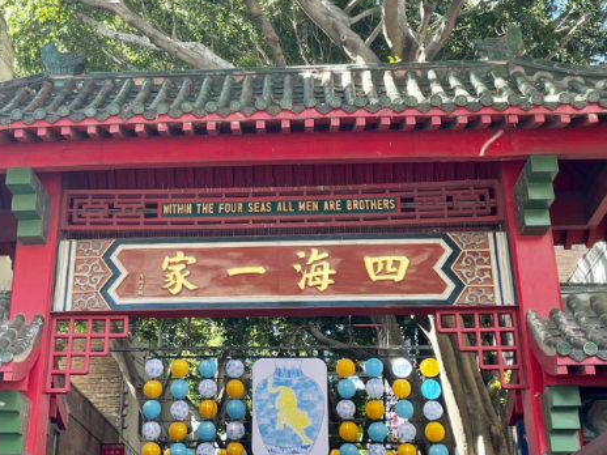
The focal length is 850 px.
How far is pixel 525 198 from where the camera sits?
26.7ft

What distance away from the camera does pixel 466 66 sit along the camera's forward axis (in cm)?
955

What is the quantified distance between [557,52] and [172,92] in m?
10.5

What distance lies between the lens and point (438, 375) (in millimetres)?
13125

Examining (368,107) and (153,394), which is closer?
(368,107)

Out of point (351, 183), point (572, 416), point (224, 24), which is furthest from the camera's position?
point (224, 24)

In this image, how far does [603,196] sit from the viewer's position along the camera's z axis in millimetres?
8630

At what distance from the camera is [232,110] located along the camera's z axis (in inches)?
306

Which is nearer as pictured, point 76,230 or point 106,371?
point 76,230

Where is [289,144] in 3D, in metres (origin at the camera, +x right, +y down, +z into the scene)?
(-0.13, -0.79, 8.14)

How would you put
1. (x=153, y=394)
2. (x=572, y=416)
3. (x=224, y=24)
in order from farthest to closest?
(x=224, y=24)
(x=153, y=394)
(x=572, y=416)

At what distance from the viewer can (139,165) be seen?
27.0ft

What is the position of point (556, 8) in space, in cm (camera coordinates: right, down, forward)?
(519, -449, 1769)

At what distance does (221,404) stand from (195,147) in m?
14.5

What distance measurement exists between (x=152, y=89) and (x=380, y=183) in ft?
9.18

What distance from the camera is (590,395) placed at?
7.57m

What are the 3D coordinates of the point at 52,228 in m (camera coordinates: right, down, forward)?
(-2.51, 0.01, 8.49)

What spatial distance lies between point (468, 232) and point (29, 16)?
15507 mm

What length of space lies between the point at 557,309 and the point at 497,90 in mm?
2224

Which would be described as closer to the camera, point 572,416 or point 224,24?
point 572,416

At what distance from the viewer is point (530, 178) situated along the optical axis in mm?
8034

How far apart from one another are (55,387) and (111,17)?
14015 mm

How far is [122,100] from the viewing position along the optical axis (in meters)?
8.92
